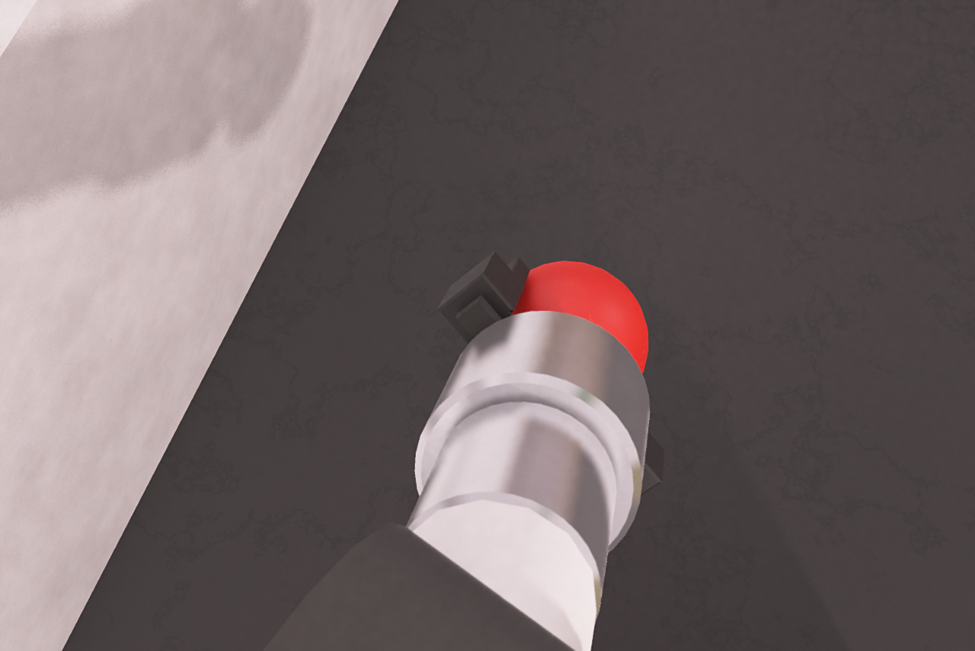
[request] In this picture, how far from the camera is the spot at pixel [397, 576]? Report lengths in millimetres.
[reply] 277 mm.
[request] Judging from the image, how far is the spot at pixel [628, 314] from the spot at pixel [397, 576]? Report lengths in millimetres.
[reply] 252 mm.
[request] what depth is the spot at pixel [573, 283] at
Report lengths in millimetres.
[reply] 508 mm.
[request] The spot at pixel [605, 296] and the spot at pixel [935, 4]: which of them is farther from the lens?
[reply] The spot at pixel [935, 4].
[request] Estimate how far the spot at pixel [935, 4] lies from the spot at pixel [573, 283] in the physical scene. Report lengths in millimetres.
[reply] 597 mm.
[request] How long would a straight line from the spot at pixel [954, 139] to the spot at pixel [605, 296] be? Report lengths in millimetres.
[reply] 523 mm.
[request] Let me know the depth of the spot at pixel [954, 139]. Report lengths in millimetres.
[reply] 926 mm.
